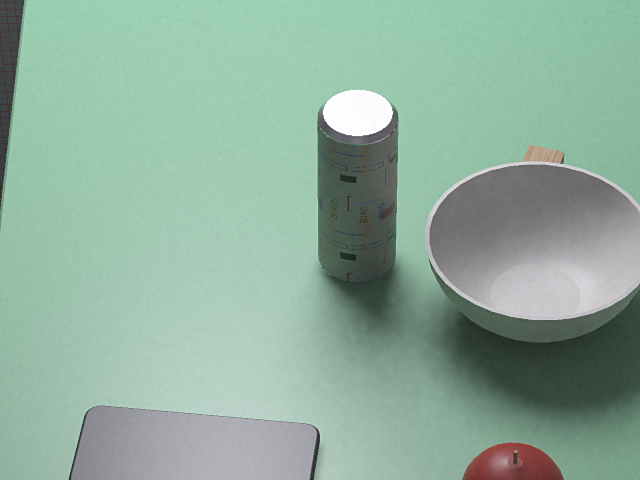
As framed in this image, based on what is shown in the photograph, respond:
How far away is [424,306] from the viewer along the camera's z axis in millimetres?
1835

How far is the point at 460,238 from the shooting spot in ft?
6.059

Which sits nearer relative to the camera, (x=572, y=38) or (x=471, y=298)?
(x=471, y=298)

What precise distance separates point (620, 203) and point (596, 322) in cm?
10.8

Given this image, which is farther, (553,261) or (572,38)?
(572,38)

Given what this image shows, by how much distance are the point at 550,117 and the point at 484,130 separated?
50mm

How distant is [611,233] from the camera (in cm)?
184.5

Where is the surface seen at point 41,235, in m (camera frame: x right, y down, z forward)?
(-0.193, -0.003, 1.887)

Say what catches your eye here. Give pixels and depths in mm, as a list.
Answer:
- can [357, 185]: 1784 mm

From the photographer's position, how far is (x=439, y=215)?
1.826 meters

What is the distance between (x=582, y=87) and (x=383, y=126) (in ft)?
0.919

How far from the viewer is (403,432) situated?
69.00 inches

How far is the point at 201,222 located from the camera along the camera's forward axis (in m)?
1.896

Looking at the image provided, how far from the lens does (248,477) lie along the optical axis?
5.626 ft

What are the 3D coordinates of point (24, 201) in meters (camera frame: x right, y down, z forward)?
(-0.207, -0.027, 1.912)

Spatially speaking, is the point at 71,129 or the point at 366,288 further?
the point at 71,129

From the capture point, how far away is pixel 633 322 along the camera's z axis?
1823 mm

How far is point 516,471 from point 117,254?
0.366 meters
